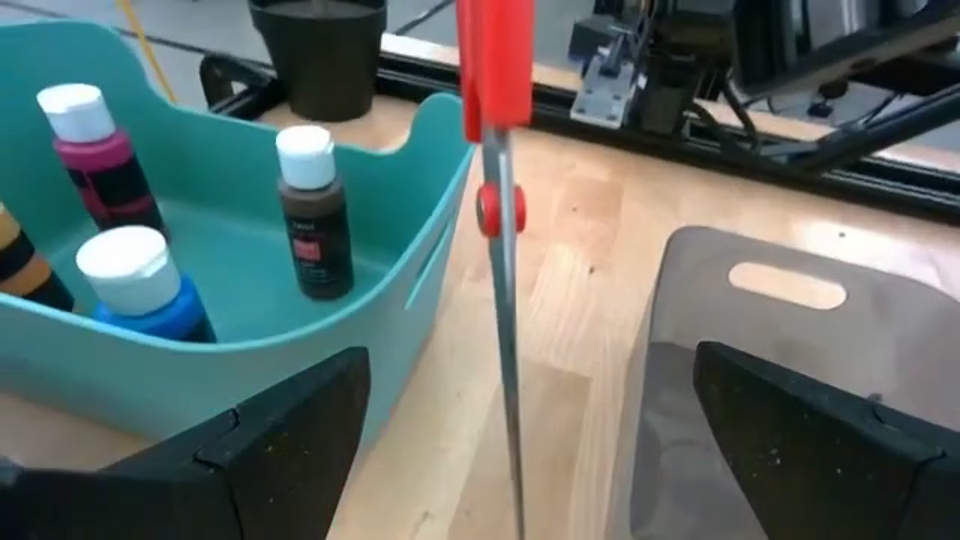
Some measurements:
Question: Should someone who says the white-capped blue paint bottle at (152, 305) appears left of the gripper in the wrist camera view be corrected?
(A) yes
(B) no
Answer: B

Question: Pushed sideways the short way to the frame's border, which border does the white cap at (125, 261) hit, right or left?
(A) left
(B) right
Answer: A

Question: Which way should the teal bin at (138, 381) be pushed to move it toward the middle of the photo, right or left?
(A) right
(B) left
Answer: A

